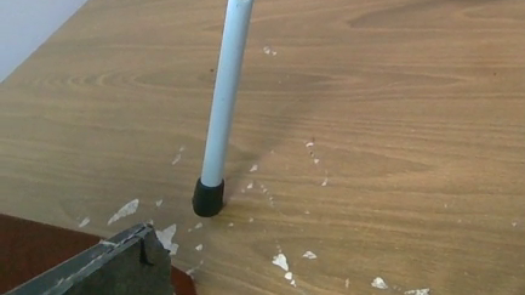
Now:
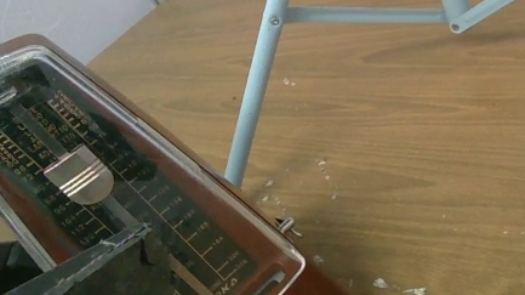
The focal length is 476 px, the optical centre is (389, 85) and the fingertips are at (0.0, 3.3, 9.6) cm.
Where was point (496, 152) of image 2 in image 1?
[500, 130]
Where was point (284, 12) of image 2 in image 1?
out of view
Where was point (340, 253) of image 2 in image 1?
[333, 248]
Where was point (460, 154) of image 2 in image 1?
[460, 133]
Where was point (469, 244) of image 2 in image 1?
[475, 238]
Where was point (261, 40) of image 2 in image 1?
[230, 18]
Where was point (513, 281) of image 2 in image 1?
out of view
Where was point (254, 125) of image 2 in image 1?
[230, 110]
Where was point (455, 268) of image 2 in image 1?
[460, 266]
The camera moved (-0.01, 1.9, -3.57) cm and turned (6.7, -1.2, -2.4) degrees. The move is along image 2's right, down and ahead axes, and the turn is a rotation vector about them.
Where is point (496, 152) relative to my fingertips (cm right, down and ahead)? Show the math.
In image 1: (500, 130)
Lens distortion: small
Corrected for the turn = (500, 130) rotated by (-6.7, 1.2, 2.4) degrees = (510, 192)
Shift in y = 192 − 152 = 40 px
Pixels from centre = 192 − 85 = 107 px
Depth = (focal length × move down − pixels from centre × move ahead) / shift = (476 × 1.9 − 107 × (-3.57)) / 40 = (904.4 − (-381.99)) / 40 = 1286.39 / 40 = 32.2 cm
Right of the camera = (x − centre x) × depth / focal length = (496 − 389) × 32.2 / 476 = 7.2 cm
Down from the camera = (y − centre y) × depth / focal length = (152 − 85) × 32.2 / 476 = 4.5 cm
Offset = (right, down, depth) − fingertips = (7.2, 4.5, 32.2) − (0.0, 3.3, 9.6) = (7.2, 1.2, 22.6) cm
Between the fingers? no
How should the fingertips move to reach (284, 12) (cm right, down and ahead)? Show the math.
In image 1: out of view, so can't triangulate
Depth ≈ 30.2 cm
Right of the camera = (x − centre x) × depth / focal length = (284 − 389) × 30.2 / 476 = -6.7 cm
Down from the camera = (y − centre y) × depth / focal length = (12 − 85) × 30.2 / 476 = -4.6 cm
Offset = (right, down, depth) − fingertips = (-6.7, -4.6, 30.2) − (0.0, 3.3, 9.6) = (-6.7, -7.9, 20.6) cm
Between the fingers? no
